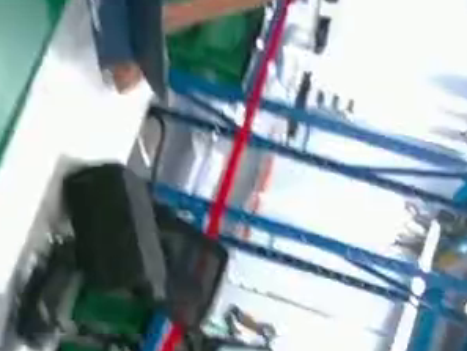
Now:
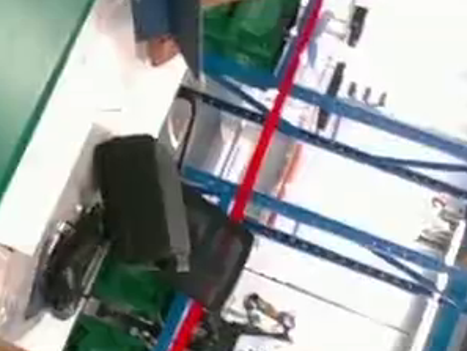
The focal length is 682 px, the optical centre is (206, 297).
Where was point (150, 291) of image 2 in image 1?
[128, 312]
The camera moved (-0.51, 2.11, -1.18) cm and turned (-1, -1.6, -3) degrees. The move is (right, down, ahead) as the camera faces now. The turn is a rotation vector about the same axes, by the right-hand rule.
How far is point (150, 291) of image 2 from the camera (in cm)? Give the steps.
In image 1: (128, 312)
Lens distortion: small
Corrected for the turn = (128, 312) rotated by (1, 1.6, 3) degrees = (147, 296)
Parallax in y = 296 - 291 = 5 px, too small to triangulate
Depth ≈ 270.0 cm
